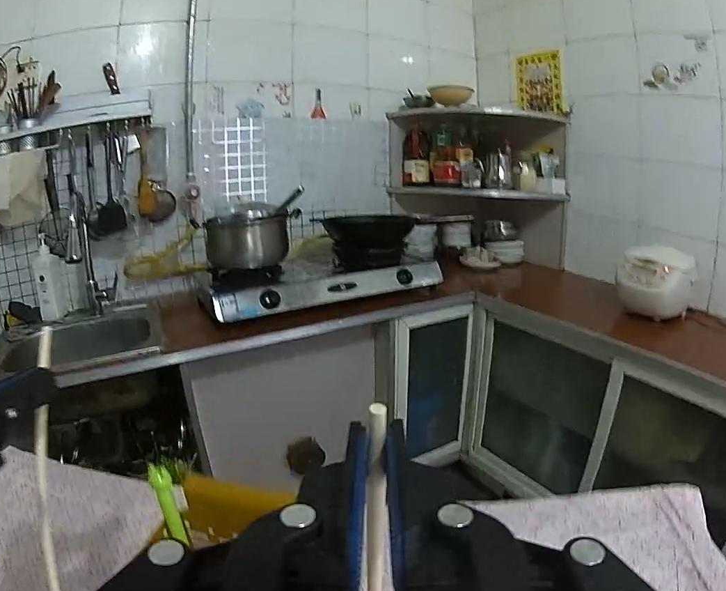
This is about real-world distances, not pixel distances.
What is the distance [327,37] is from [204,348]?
1305mm

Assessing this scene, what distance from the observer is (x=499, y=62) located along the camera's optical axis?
1.75 metres

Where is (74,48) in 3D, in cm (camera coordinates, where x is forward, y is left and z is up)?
(104.1, 98.8, 86.4)

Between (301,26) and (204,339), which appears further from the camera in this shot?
(301,26)

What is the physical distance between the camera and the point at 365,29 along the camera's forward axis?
5.143 ft

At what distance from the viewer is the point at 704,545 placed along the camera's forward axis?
317mm

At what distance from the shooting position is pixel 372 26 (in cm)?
158.0

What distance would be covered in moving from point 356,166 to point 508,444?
1218 mm

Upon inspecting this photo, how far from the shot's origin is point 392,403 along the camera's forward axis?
1.31m

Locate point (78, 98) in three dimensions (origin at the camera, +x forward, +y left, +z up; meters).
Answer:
(1.094, 0.953, 0.674)

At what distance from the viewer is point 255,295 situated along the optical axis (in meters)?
1.07

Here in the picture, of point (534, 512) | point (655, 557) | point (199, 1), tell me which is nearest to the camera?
point (655, 557)

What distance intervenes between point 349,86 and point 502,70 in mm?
753

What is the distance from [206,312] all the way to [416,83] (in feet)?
4.39

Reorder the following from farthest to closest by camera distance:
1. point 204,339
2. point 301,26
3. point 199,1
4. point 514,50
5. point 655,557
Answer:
1. point 514,50
2. point 301,26
3. point 199,1
4. point 204,339
5. point 655,557

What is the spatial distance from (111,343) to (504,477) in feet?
4.31

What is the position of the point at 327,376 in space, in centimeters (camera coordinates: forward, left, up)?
(122.8, 10.4, -23.4)

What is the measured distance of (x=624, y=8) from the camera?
1.14m

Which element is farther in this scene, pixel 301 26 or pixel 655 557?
pixel 301 26

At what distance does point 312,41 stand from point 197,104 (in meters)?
0.52

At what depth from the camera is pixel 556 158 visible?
1.56 metres

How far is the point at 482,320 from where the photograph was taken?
1355mm
